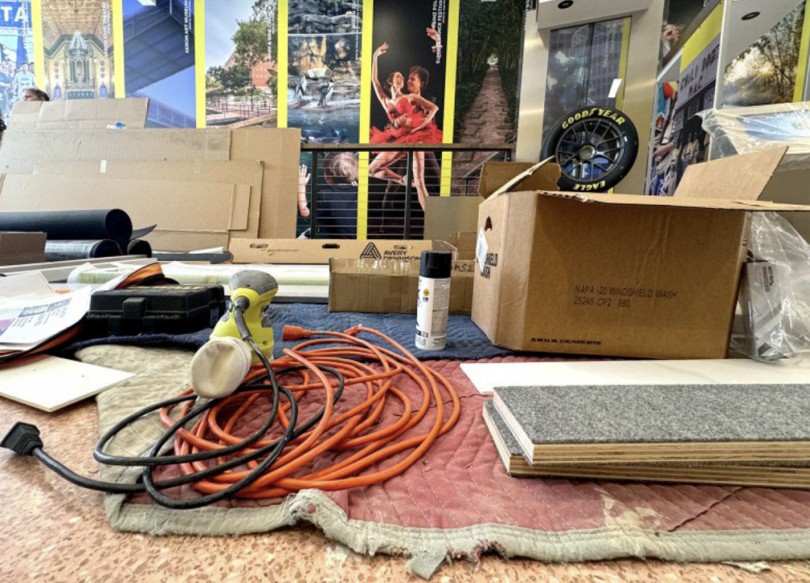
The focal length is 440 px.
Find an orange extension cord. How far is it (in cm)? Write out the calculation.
Location: (347, 422)
Edge pixels: (175, 452), (452, 386)
Size in the image = sqrt((452 - 175)^2 + (452 - 386)^2) = 285 px
Real size ≈ 41.8 cm
Distance = focal length * real size / size in the image = 440 * 41.8 / 285 = 64.5 cm
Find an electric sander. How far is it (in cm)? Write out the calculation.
Location: (236, 338)
Edge pixels: (207, 398), (266, 273)
Size in the image = sqrt((266 - 207)^2 + (398 - 273)^2) = 138 px
Real size ≈ 22.9 cm
Distance = focal length * real size / size in the image = 440 * 22.9 / 138 = 73.0 cm
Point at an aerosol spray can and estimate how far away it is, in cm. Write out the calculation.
Location: (433, 300)
Edge pixels: (429, 350), (437, 251)
Size in the image = sqrt((437 - 429)^2 + (350 - 251)^2) = 99 px
Real size ≈ 21.3 cm
Distance = focal length * real size / size in the image = 440 * 21.3 / 99 = 94.7 cm
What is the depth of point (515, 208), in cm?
94.0
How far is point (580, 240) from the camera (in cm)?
91.4
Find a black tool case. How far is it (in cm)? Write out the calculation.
Location: (156, 309)
Edge pixels: (88, 316), (224, 303)
Size in the image = sqrt((224 - 88)^2 + (316 - 303)^2) = 137 px
Real size ≈ 29.9 cm
Distance = focal length * real size / size in the image = 440 * 29.9 / 137 = 96.0 cm
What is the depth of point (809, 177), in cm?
123.5
